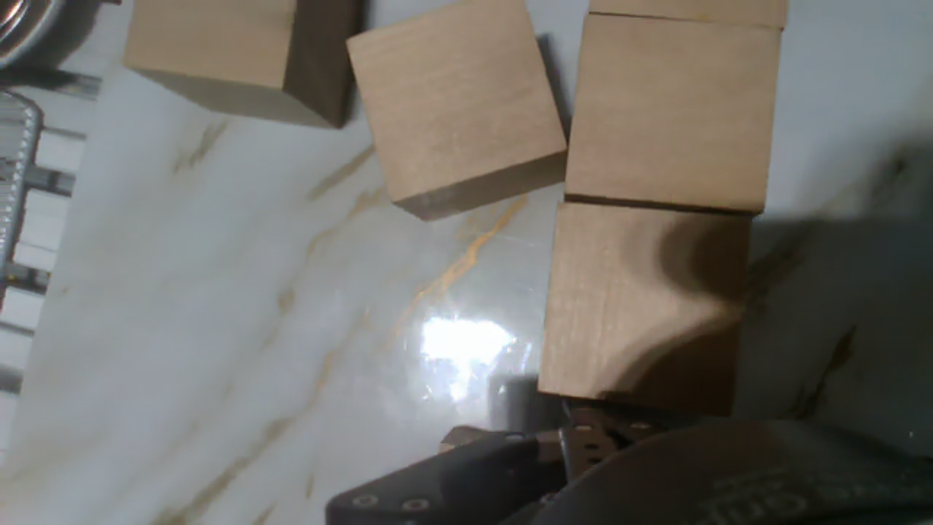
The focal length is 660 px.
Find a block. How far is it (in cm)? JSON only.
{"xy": [448, 66], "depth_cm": 21.5}
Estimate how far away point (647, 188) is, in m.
0.205
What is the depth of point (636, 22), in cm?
20.8
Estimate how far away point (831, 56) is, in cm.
25.5
